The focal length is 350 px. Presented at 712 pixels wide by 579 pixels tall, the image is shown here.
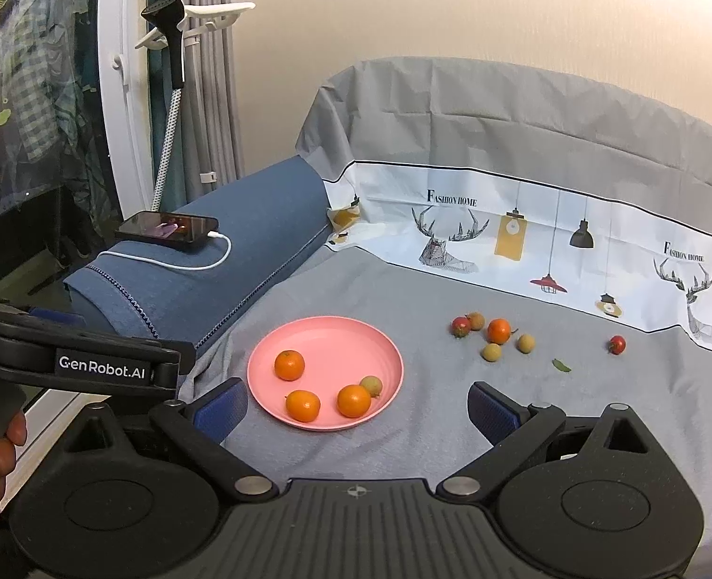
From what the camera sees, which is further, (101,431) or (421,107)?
(421,107)

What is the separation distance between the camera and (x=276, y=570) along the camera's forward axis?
0.04 m

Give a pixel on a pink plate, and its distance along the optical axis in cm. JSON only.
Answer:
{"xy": [329, 347], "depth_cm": 50.1}

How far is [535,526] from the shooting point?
4.2 centimetres

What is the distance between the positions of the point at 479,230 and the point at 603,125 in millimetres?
410

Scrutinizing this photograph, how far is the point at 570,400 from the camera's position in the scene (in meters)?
0.41

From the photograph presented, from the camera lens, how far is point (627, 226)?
626 millimetres

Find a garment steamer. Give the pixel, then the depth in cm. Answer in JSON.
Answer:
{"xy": [173, 54], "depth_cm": 67.0}

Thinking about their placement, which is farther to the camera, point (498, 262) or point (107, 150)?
point (107, 150)

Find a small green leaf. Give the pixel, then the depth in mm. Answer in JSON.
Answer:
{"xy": [561, 365], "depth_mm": 465}

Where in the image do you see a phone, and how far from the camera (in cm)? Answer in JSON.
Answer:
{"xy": [168, 229], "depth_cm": 45.6}

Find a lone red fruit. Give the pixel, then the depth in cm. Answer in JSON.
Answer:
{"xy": [617, 344], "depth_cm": 47.1}

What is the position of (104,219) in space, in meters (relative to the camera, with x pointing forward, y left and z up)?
(1.696, 1.498, 0.427)

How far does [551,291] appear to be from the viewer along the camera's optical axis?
2.067ft

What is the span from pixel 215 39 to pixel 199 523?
4.163 feet

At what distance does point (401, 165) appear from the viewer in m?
0.79

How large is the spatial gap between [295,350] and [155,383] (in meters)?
0.38

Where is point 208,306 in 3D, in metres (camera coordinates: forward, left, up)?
(0.463, 0.206, -0.022)

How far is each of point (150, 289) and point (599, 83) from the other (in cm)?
97.4

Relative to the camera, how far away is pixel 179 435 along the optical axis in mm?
72

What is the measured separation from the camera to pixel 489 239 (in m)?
0.76

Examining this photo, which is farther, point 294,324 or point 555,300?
point 555,300

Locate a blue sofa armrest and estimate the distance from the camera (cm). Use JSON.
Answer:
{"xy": [210, 272], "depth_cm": 46.0}
